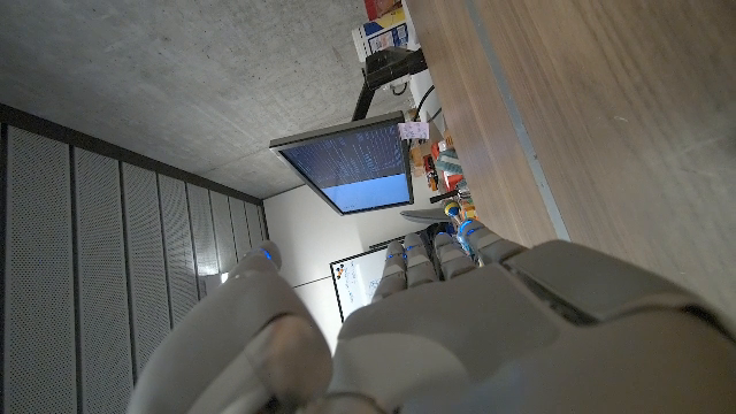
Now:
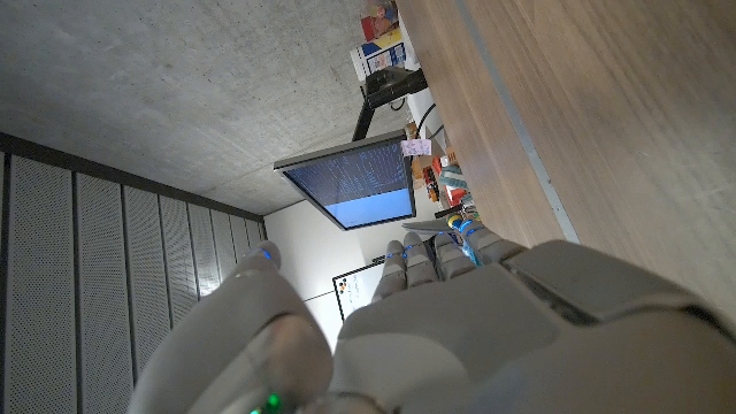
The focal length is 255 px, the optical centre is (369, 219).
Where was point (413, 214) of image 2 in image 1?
[410, 201]
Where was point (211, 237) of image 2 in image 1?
[210, 220]
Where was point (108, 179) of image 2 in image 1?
[106, 155]
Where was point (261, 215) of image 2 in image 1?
[260, 199]
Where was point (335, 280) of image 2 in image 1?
[332, 264]
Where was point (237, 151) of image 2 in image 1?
[236, 131]
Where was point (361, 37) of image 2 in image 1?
[364, 16]
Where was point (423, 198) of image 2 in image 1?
[422, 186]
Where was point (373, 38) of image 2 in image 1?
[375, 17]
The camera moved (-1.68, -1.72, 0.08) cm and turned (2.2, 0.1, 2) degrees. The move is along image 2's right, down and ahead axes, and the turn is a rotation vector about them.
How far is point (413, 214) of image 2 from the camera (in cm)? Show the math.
Match in image 1: (410, 201)
Lens distortion: small
Without the rotation = (410, 201) rotated by (-2.2, -0.1, -2) degrees = (409, 209)
Shift in y = 209 - 214 = -5 px, too small to triangulate
Depth by eye ≈ 116.1 cm
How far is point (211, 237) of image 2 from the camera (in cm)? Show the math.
Match in image 1: (210, 220)
Lens distortion: small
Without the rotation = (210, 220) rotated by (-2.2, -0.1, -2) degrees = (209, 235)
Shift in x = 209 - 211 = -2 px, too small to triangulate
Depth by eye ≈ 194.3 cm
